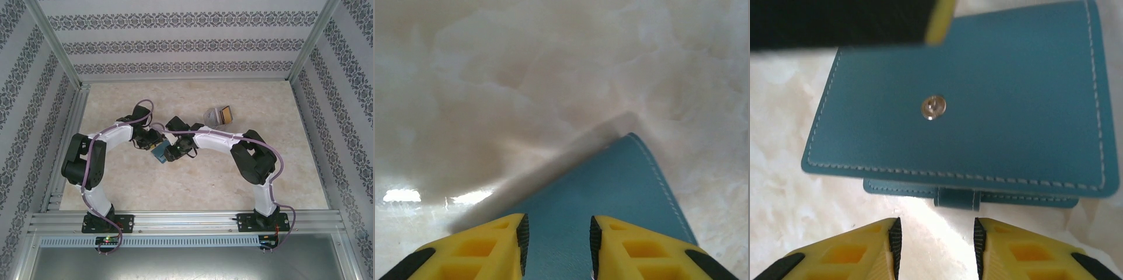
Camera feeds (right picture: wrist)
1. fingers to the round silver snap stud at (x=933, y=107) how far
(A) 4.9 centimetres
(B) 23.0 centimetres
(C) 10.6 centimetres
A
